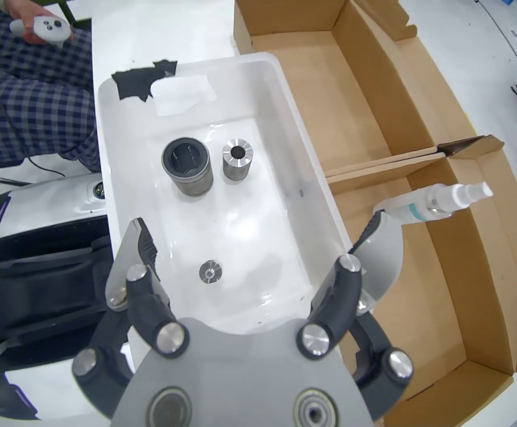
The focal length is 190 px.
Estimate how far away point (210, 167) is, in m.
0.23
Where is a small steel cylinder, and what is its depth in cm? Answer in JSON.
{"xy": [237, 158], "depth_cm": 25.2}
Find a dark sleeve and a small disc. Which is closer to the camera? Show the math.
Dark sleeve: pixel (186, 165), depth ≈ 24.6 cm
Small disc: pixel (211, 272), depth ≈ 20.4 cm
Comparison: 20.4 < 24.6
Closer to the camera: small disc
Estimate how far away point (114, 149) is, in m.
0.18
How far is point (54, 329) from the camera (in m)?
0.45
